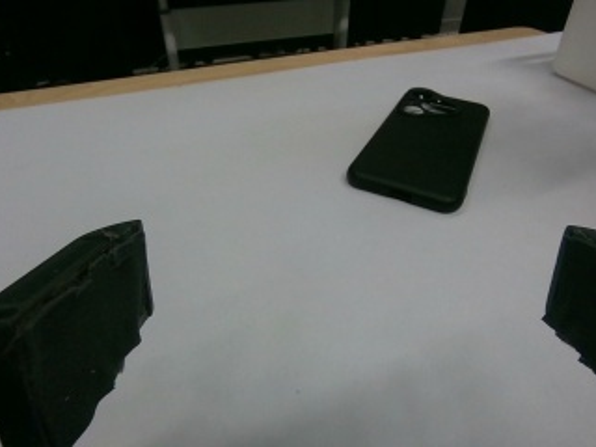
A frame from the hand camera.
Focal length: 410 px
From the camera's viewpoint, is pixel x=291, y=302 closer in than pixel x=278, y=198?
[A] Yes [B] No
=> [A] Yes
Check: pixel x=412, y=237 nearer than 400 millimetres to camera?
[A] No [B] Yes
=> [B] Yes
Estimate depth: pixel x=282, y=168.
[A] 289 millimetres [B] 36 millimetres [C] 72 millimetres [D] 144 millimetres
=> [A] 289 millimetres
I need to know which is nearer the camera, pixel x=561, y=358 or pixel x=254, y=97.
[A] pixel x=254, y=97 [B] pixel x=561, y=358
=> [B] pixel x=561, y=358
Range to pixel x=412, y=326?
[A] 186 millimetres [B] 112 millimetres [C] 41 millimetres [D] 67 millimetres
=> [A] 186 millimetres
